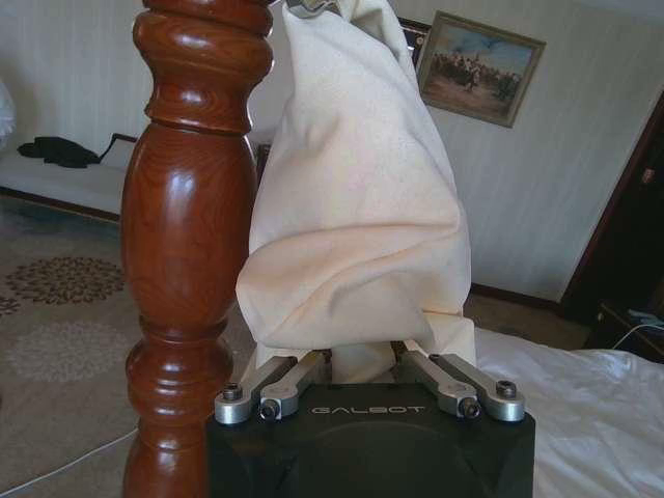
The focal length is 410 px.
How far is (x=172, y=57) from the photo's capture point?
0.659 ft

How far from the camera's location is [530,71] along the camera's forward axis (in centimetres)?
298.4

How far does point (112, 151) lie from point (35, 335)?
180.0 cm

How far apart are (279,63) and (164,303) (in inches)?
121.53

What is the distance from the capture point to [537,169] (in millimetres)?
3238

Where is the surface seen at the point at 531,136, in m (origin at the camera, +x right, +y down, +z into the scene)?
(1.530, -0.918, 3.150)

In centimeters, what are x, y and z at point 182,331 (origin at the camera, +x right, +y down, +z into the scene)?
(-10.0, 5.0, 26.7)

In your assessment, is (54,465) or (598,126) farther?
(598,126)

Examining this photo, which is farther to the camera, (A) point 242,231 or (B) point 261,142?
(B) point 261,142

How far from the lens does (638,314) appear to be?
2156 millimetres

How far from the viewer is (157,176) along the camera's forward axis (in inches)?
8.65

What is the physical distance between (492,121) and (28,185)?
3267 mm

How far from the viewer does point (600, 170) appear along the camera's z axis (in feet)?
10.59

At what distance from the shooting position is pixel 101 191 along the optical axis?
2.69m

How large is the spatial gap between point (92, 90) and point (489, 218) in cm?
329.6

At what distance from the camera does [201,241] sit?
0.23 metres
